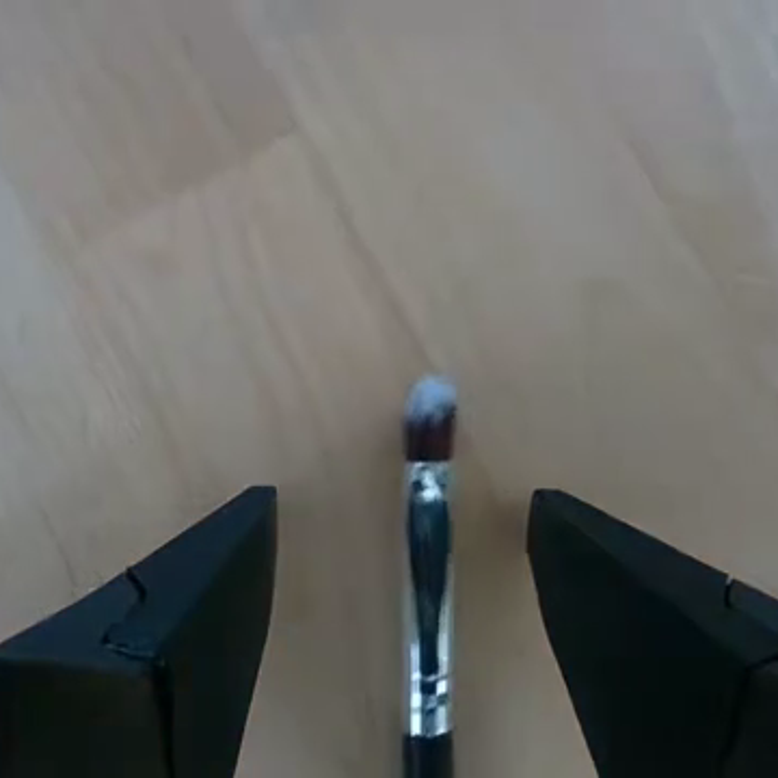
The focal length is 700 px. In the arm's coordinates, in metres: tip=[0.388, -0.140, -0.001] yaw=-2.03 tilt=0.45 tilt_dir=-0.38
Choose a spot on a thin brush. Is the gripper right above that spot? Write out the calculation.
Thin brush: pixel (428, 584)
Going straight down, the gripper lands at: (401, 517)
Error right in the picture ~ 0.004 m
Error up in the picture ~ -0.010 m
Picture right, in the arm's axes = (cos(yaw), sin(yaw)) = (cos(-2.03), sin(-2.03)) = (-0.443, -0.896)
Picture up, in the arm's axes = (-sin(yaw), cos(yaw)) = (0.896, -0.443)
Move = error right * picture right + error up * picture up = 0.004 * (-0.443, -0.896) + (-0.010) * (0.896, -0.443) = (-0.011, 0.001) m
Goal = tip + move = (0.388, -0.140) + (-0.011, 0.001) = (0.377, -0.139) m
Distance to move = sqrt((-0.011)**2 + 0.001**2) = 0.011 m
Lined up (within 0.02 m)? 0.011 < 0.02, so yes
